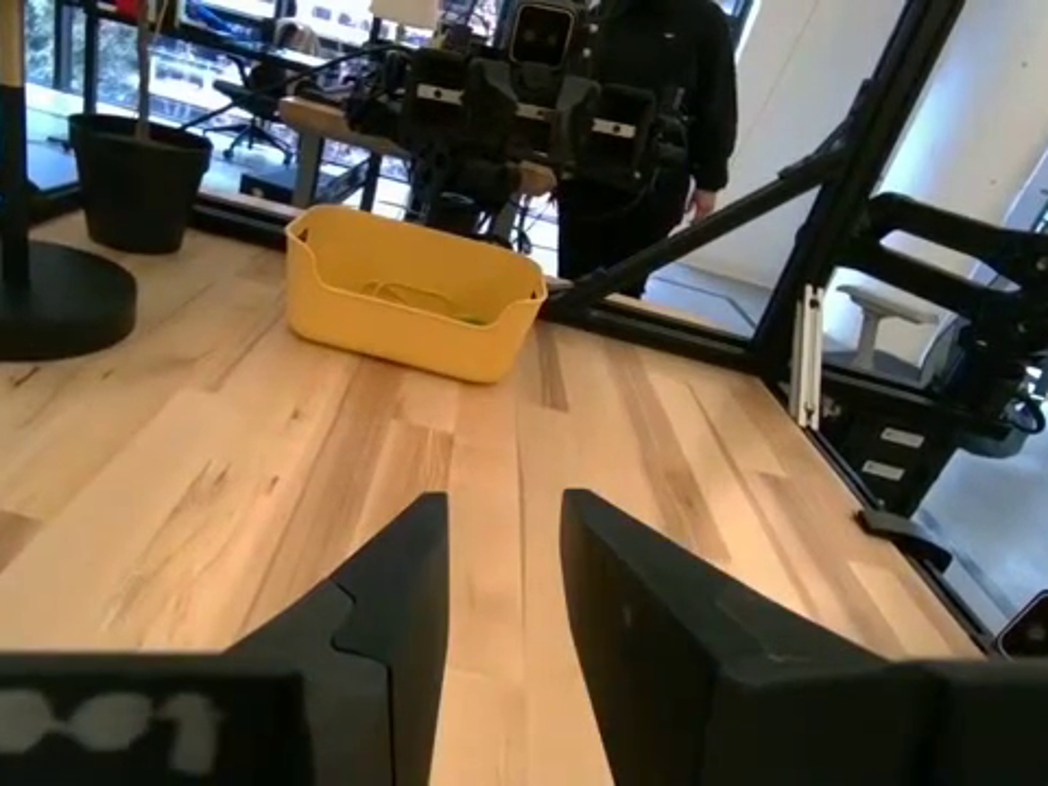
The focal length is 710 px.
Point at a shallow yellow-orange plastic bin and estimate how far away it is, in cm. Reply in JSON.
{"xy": [396, 271], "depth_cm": 65.4}
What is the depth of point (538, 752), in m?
0.27
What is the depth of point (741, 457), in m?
0.57
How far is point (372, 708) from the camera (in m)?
0.05
